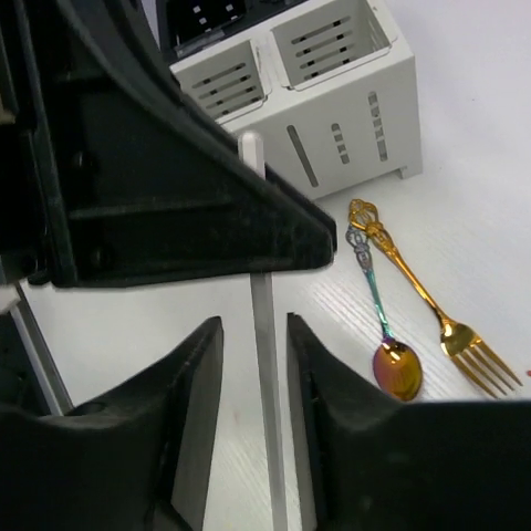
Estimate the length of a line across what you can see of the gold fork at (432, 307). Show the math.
Actual size ≈ 19.3 cm
Endpoints: (349, 207), (504, 393)
Size in pixels = √((504 − 349)² + (393 − 207)²) = 242 px
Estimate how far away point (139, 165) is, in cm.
12.9
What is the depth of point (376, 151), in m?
0.36
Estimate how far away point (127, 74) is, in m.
0.12
